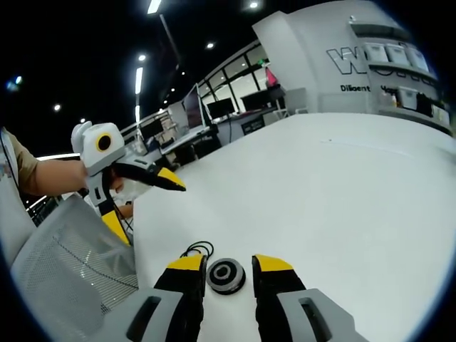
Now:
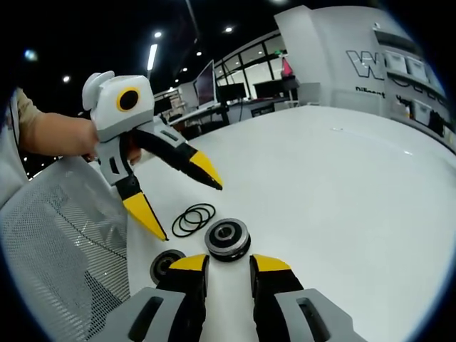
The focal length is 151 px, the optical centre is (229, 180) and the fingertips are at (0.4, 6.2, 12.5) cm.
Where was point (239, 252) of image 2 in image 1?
[236, 287]
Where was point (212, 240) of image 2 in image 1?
[212, 278]
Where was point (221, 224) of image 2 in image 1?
[219, 264]
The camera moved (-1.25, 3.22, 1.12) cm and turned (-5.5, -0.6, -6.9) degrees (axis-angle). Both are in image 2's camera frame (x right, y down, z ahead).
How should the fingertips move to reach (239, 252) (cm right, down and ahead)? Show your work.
Same point in image 1: (236, 287)
Lens distortion: too large to triangulate
Estimated depth ≈ 12.3 cm
Right of the camera ≈ 0.8 cm
Down from the camera ≈ 6.5 cm
From the fingertips = (right, down, depth) - fingertips = (0.8, 6.5, 12.3) - (0.4, 6.2, 12.5) = (0.4, 0.3, -0.2) cm
If I closed now, would that point be between the fingertips? yes
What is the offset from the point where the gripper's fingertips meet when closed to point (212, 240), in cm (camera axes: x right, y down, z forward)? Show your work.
Same point in image 1: (212, 278)
Lens distortion: too large to triangulate
Estimated depth ≈ 13.1 cm
Right of the camera ≈ -1.6 cm
Down from the camera ≈ 5.6 cm
From the fingertips = (right, down, depth) - fingertips = (-1.6, 5.6, 13.1) - (0.4, 6.2, 12.5) = (-2.0, -0.6, 0.6) cm
If I closed now, would that point be between the fingertips? maybe
